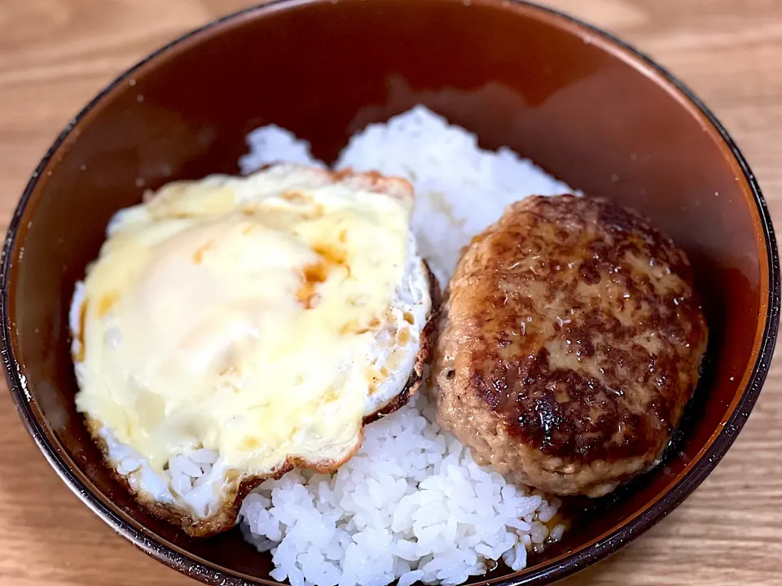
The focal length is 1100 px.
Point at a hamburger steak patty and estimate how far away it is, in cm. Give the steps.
Pixel: (568, 344)
Opposite edges: (548, 491), (590, 198)
Apparent size = √((590 - 548)² + (491 - 198)²) = 296 px
Physical size ≈ 7.4 cm
Depth = focal length · physical size / apparent size = 1100 · 7.4 / 296 = 27.5 cm
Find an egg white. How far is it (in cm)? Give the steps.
Pixel: (208, 468)
Opposite edges: (125, 480), (431, 312)
Apparent size = √((431 - 125)² + (480 - 312)²) = 349 px
Physical size ≈ 8.8 cm
Depth = focal length · physical size / apparent size = 1100 · 8.8 / 349 = 27.7 cm
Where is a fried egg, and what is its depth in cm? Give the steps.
Pixel: (249, 331)
Opposite edges: (103, 448), (412, 198)
Apparent size = √((412 - 103)² + (448 - 198)²) = 397 px
Physical size ≈ 10.3 cm
Depth = focal length · physical size / apparent size = 1100 · 10.3 / 397 = 28.5 cm
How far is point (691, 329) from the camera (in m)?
0.284
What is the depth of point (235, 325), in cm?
27.8
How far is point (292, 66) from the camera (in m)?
0.345
